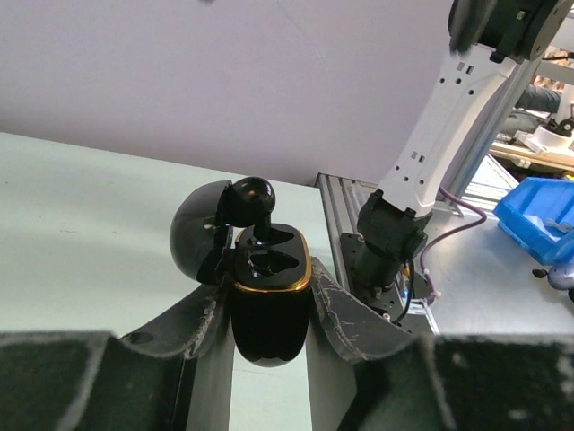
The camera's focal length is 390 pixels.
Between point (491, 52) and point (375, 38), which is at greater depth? point (375, 38)
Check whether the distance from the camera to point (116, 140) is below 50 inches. yep
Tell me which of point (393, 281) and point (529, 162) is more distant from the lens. point (529, 162)
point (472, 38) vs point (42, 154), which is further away point (42, 154)
